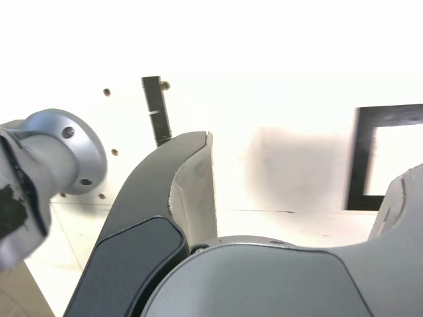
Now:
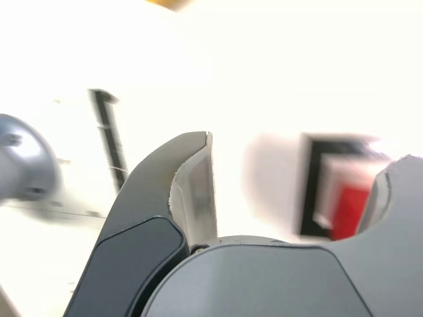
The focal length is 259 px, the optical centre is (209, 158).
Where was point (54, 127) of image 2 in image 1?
[103, 118]
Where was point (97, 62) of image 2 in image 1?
[151, 50]
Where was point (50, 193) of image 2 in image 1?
[98, 185]
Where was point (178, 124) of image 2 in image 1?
[230, 106]
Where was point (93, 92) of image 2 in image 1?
[145, 79]
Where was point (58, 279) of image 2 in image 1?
hidden
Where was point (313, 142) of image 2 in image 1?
[366, 115]
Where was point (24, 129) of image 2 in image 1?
[75, 123]
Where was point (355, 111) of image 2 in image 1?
[410, 80]
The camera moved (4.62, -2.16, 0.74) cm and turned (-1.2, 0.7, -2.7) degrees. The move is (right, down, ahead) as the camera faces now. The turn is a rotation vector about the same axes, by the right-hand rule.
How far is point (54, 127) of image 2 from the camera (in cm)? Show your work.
Match in image 1: (103, 118)
Lens distortion: small
With the camera's turn undone = (103, 118) rotated by (1.2, -0.7, 2.7) degrees = (101, 107)
Parallax in x = 101 - 54 = 47 px
Pixels from centre = 101 - 209 = -108 px
Depth = (focal length × move right - pixels from centre × move ahead) / parallax = (259 × 4.62 - (-108) × 0.74) / 47 = (1196.58 - (-79.92)) / 47 = 1276.5 / 47 = 27.2 cm
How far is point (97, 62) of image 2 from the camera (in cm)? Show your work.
Match in image 1: (151, 50)
Lens distortion: small
With the camera's turn undone = (151, 50) rotated by (1.2, -0.7, 2.7) degrees = (152, 41)
Parallax in x = 152 - 97 = 55 px
Pixels from centre = 152 - 209 = -57 px
Depth = (focal length × move right - pixels from centre × move ahead) / parallax = (259 × 4.62 - (-57) × 0.74) / 55 = (1196.58 - (-42.18)) / 55 = 1238.76 / 55 = 22.5 cm
